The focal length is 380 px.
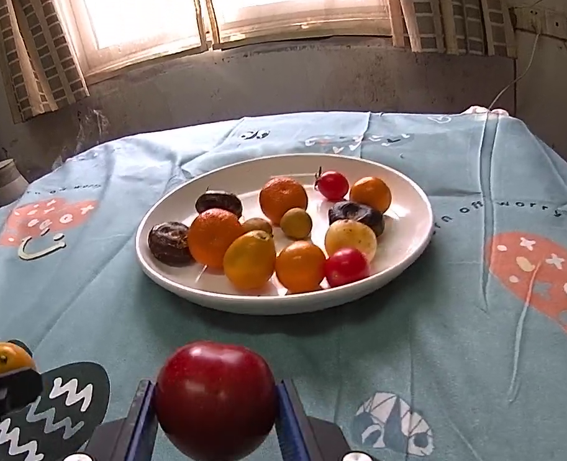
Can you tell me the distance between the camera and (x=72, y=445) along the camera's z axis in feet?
0.579

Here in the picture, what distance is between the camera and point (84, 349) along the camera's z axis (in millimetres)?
247

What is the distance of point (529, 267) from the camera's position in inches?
10.06

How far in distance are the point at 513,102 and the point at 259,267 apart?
1.109 m

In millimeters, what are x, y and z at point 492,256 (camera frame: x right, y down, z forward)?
(169, 14, 276)

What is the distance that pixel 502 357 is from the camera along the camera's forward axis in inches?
7.64

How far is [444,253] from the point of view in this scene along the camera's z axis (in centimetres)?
28.9

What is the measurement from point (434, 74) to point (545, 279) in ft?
3.149

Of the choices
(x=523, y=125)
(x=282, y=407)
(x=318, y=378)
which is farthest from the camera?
(x=523, y=125)

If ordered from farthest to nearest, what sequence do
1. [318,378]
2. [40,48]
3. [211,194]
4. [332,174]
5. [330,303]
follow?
[40,48], [332,174], [211,194], [330,303], [318,378]

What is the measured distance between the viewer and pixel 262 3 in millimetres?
1026

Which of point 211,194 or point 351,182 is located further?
point 351,182

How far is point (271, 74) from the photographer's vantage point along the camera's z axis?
1.116 metres

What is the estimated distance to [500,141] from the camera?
475mm

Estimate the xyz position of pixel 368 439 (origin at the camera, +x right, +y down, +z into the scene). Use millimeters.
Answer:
(47, 102, 169)

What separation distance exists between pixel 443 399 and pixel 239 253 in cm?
16.4

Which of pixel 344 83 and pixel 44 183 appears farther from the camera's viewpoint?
pixel 344 83

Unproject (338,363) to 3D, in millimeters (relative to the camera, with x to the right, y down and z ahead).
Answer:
(34, 77, 216)

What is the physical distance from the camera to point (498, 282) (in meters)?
0.249

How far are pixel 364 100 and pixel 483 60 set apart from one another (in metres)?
0.406

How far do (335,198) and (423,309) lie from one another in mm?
172

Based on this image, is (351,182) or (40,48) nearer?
(351,182)

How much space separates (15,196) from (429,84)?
1.286 meters
